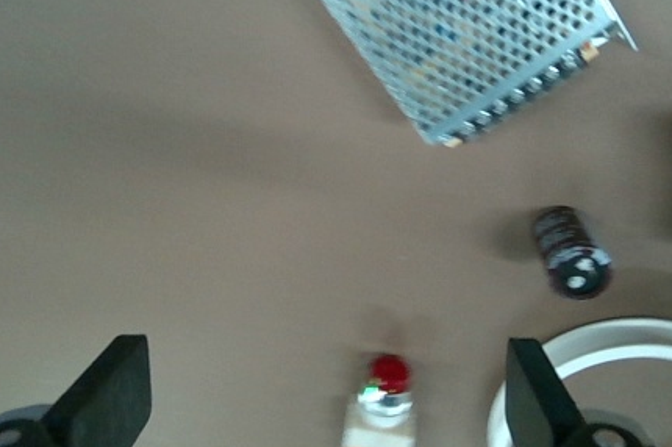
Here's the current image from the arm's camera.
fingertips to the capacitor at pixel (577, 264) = 15.7 cm.
